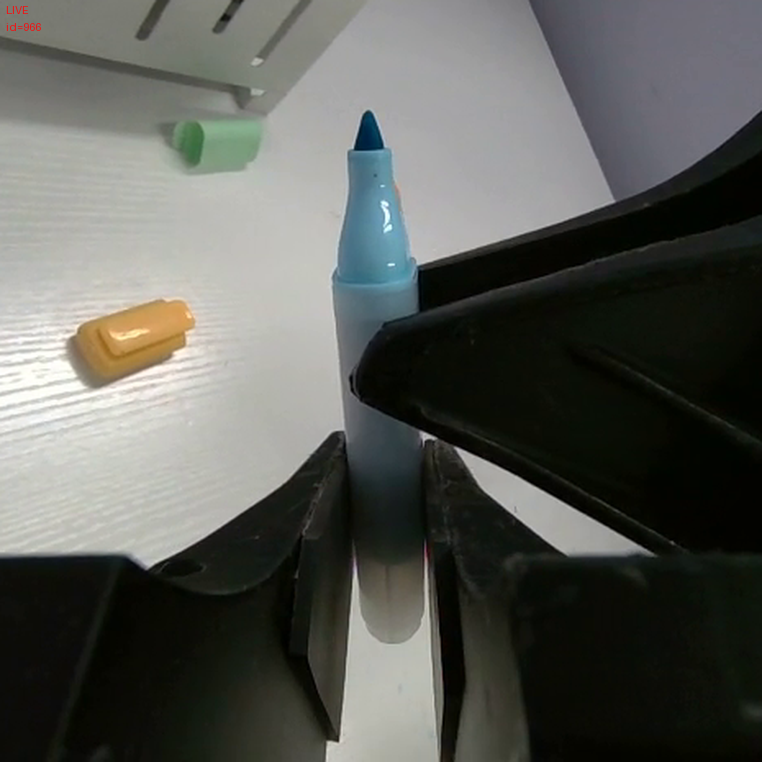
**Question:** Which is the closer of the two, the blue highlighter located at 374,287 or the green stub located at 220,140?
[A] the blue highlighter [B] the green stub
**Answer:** A

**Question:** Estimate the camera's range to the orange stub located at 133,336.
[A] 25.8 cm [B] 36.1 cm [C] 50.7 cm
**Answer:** A

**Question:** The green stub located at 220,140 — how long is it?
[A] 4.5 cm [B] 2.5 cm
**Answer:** A

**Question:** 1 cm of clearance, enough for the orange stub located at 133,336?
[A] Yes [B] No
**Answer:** B

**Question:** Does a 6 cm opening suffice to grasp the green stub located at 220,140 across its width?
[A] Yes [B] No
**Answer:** A

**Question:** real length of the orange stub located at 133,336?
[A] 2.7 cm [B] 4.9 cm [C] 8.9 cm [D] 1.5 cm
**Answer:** B

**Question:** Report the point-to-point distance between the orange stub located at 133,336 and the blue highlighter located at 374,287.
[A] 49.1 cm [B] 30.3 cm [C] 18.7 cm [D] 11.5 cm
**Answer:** C

